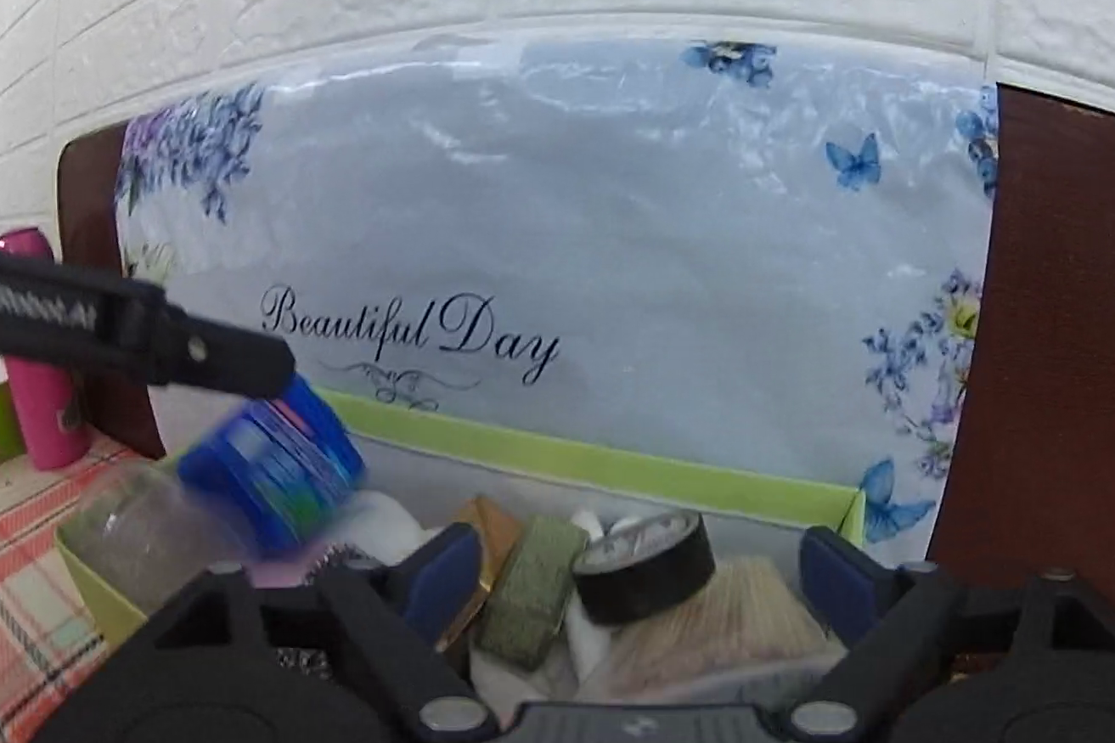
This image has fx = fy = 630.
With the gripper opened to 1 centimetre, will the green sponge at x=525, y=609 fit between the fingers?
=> nope
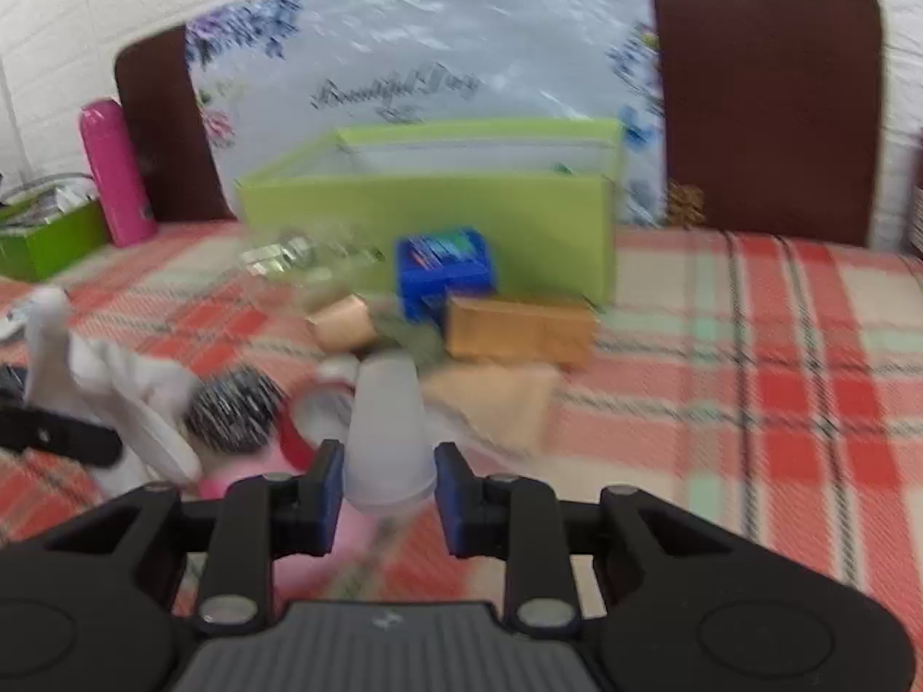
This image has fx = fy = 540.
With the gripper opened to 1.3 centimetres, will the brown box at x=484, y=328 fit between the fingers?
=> nope
